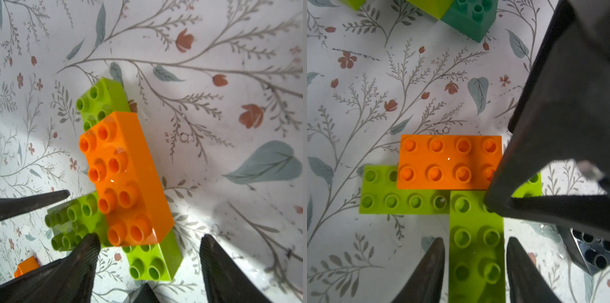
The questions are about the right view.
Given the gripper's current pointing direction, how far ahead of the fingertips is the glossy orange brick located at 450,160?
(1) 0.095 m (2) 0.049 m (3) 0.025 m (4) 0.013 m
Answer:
3
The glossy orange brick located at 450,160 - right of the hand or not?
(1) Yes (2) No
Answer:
2
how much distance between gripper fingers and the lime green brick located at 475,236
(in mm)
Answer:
9 mm
